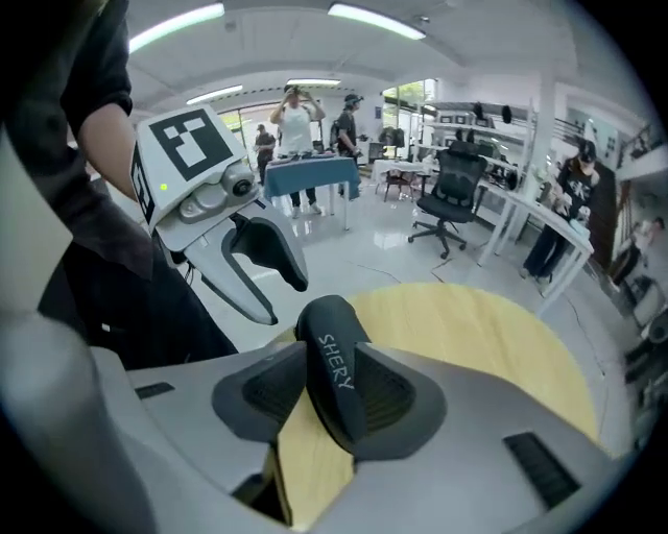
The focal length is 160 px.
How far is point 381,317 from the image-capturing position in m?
0.20

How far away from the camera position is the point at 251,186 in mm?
121

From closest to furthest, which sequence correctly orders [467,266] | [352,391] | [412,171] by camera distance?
1. [352,391]
2. [467,266]
3. [412,171]

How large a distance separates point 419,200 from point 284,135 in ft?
5.69

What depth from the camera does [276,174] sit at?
1.23 meters

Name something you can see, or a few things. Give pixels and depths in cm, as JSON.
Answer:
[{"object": "case", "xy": [334, 377], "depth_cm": 10.1}]

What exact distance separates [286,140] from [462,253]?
7.994 ft

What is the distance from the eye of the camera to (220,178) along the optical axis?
103mm

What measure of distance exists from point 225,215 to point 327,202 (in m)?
2.68

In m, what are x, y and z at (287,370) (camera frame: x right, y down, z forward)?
(-0.025, 0.061, 0.079)

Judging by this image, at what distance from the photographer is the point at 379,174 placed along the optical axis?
7.817 ft

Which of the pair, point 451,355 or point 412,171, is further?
point 412,171

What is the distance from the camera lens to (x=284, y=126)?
1.49 m

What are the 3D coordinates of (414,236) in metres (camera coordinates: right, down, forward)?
(0.905, -0.315, 1.582)

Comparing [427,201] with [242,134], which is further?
[242,134]

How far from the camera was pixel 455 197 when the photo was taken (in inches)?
55.06

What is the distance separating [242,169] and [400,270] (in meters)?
1.38

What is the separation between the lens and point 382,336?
0.17 m
